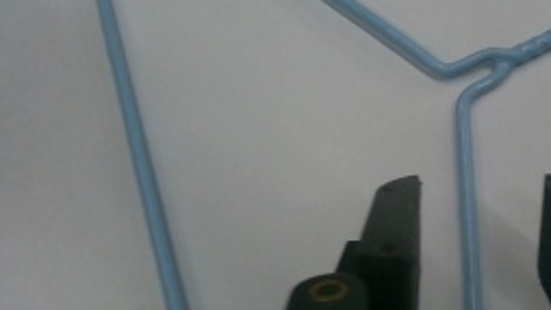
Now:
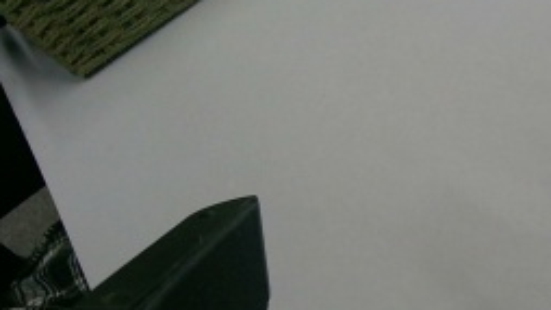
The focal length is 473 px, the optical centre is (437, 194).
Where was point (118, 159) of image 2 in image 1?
out of view
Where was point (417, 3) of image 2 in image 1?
[190, 182]
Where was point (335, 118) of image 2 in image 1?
out of view
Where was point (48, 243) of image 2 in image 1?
out of view
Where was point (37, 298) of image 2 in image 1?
out of view
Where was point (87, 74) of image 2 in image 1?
out of view
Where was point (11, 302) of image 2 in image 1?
out of view
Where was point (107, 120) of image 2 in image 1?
out of view
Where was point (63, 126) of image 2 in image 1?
out of view
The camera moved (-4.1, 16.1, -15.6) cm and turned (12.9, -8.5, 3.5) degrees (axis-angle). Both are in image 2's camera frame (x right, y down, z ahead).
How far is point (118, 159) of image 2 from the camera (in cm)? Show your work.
Same point in image 1: out of view, so can't triangulate
Depth ~ 30.1 cm
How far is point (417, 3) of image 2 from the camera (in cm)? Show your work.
Same point in image 1: (190, 182)
Lens distortion: small
Corrected for the turn = (190, 182) rotated by (-12.9, 8.5, -3.5) degrees = (272, 300)
Parallax in y = 300 - 3 = 297 px
Pixels from centre = 300 - 194 = 106 px
Depth = (focal length * move down - pixels from centre * move ahead) / parallax = (473 * 16.1 - 106 * (-15.6)) / 297 = (7615.3 - (-1653.6)) / 297 = 9268.9 / 297 = 31.2 cm
